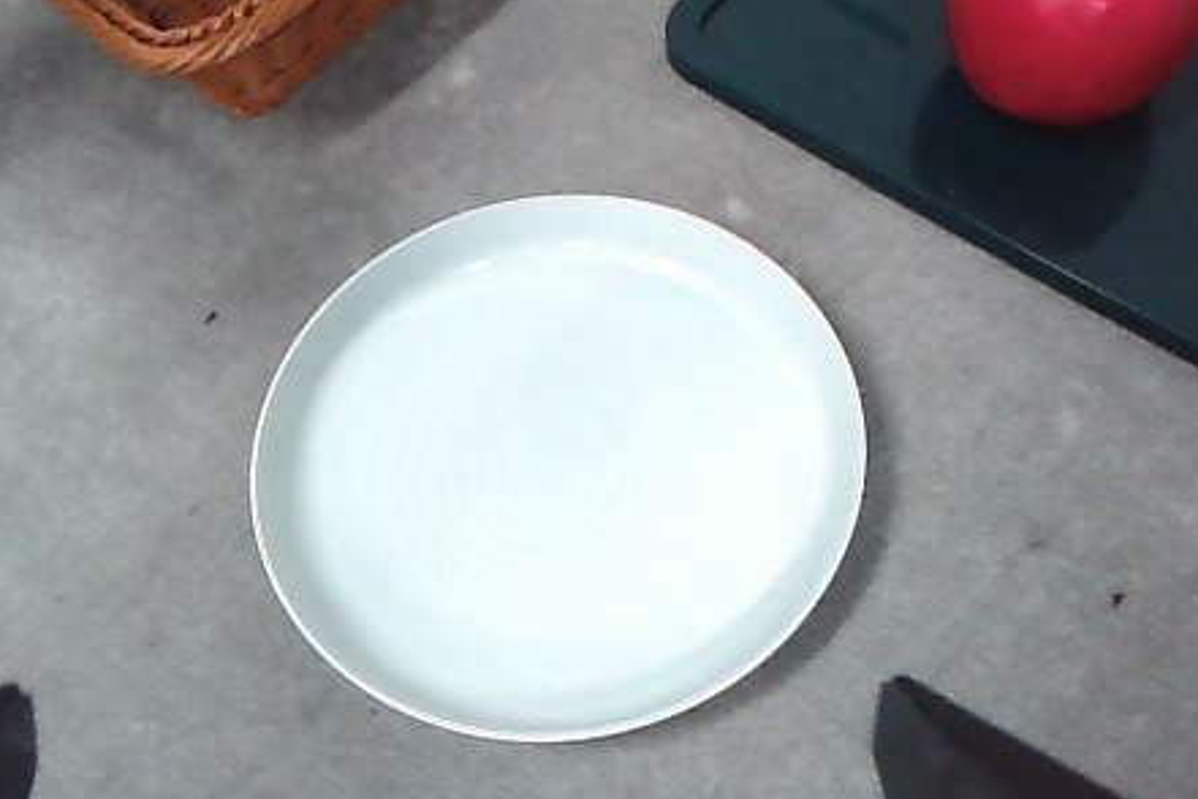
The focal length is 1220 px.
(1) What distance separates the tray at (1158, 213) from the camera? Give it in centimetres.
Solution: The tray at (1158, 213) sits about 38.3 centimetres away.
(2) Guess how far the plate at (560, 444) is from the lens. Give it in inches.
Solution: 15.2 inches from the camera.
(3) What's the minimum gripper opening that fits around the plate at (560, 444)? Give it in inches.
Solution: Approximately 7.3 inches.
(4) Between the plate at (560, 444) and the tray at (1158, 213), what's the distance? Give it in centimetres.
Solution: It's about 19.9 centimetres.
